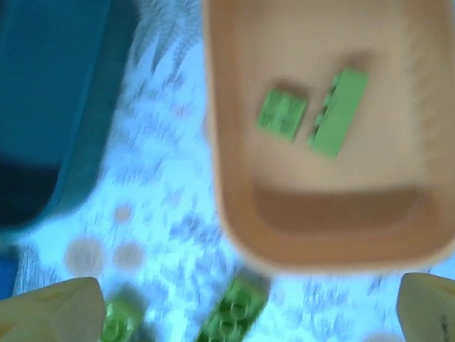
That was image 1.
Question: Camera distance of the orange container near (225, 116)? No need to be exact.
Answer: Estimated at 27 centimetres.

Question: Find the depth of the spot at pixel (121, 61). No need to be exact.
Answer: 32 centimetres.

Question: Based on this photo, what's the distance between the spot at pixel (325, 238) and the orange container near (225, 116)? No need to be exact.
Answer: I get 12 centimetres.

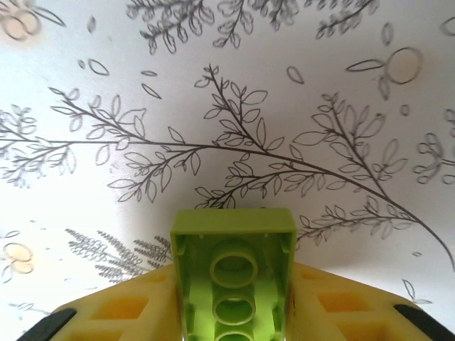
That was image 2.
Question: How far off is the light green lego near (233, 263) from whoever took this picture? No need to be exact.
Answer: About 8 centimetres from the camera.

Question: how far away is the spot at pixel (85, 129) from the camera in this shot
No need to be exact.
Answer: 8 centimetres from the camera.

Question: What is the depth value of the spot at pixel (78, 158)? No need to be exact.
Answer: It's roughly 8 centimetres from the lens.

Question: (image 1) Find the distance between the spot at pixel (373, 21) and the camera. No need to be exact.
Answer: 28 centimetres from the camera.

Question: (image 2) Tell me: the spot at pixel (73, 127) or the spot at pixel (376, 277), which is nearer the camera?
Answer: The spot at pixel (73, 127) is the nearer one.

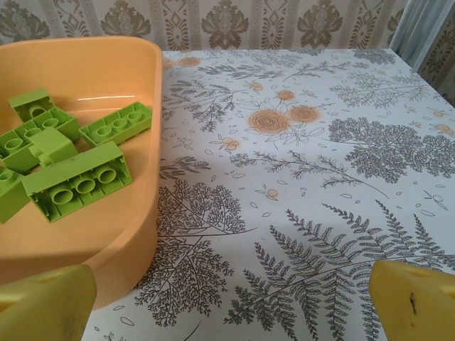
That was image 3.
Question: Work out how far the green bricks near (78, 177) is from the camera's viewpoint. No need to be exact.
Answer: Estimated at 19 centimetres.

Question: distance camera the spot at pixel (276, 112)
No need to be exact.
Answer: Looks like 30 centimetres.

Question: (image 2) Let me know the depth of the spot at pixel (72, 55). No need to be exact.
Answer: 7 centimetres from the camera.

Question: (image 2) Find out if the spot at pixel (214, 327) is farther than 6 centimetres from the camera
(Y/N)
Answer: Y

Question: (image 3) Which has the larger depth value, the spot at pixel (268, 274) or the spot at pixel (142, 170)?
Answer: The farther one is the spot at pixel (142, 170).

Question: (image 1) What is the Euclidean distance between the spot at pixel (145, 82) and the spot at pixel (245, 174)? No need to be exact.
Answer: About 13 centimetres apart.

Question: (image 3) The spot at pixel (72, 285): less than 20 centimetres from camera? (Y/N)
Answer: Y

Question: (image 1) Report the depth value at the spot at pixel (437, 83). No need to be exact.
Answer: 25 centimetres from the camera.

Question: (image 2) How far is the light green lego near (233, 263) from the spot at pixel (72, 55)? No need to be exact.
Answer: Somewhere around 7 centimetres.

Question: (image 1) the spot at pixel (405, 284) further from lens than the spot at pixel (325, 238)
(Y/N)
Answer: N

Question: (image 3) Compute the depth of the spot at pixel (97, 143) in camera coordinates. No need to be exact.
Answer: About 24 centimetres from the camera.

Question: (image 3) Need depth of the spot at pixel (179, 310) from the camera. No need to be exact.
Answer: About 16 centimetres.

